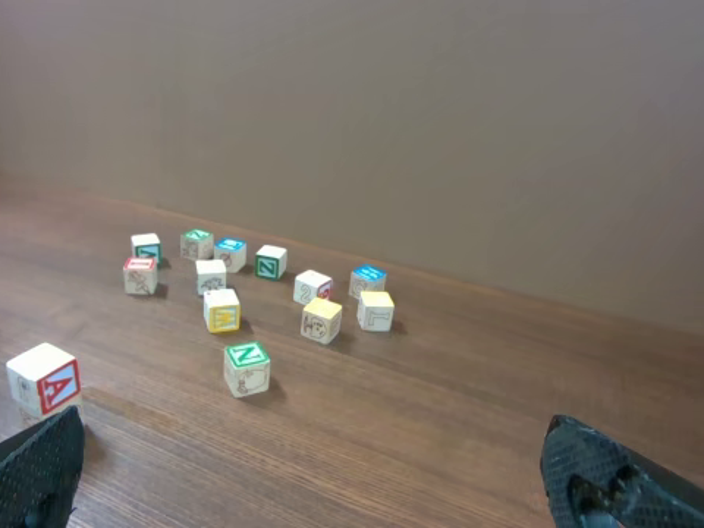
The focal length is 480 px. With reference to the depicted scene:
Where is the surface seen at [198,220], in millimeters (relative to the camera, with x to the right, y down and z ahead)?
(-236, -67, 715)

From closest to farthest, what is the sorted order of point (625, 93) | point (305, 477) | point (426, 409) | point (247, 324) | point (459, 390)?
point (305, 477), point (426, 409), point (459, 390), point (247, 324), point (625, 93)

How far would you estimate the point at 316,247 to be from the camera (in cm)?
67.7

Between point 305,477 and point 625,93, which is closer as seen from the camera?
point 305,477

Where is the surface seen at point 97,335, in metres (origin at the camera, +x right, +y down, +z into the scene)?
(-0.235, 0.066, 0.421)

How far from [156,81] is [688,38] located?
0.635m

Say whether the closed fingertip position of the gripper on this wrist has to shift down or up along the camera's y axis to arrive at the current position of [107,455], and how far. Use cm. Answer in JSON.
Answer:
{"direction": "down", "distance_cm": 9.3}

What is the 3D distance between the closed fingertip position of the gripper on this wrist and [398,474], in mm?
261

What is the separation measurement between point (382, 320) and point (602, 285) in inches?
11.14

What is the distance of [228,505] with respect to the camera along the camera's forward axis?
28.6 centimetres

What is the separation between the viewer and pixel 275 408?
368 millimetres

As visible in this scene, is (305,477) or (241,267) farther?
(241,267)

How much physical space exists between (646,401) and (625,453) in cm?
43.3

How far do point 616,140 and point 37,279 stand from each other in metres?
0.646

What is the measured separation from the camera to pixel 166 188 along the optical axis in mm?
729

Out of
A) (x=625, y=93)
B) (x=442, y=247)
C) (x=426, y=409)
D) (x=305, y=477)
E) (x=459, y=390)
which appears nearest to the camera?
(x=305, y=477)

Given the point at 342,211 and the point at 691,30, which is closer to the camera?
the point at 691,30

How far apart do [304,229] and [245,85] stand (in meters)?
0.210

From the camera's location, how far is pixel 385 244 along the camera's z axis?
0.650m

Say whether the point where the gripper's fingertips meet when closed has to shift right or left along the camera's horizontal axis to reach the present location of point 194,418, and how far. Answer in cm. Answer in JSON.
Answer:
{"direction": "left", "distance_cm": 11.0}

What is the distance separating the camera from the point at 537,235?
586mm

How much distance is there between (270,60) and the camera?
606 mm

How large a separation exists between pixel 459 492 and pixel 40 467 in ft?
0.982

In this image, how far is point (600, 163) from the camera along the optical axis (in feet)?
1.766

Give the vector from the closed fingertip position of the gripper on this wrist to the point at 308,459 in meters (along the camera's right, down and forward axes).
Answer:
(-0.022, 0.101, 0.232)

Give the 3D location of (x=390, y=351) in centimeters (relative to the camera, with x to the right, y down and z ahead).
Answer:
(3.6, 8.3, 46.1)

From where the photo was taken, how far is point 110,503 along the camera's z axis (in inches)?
10.79
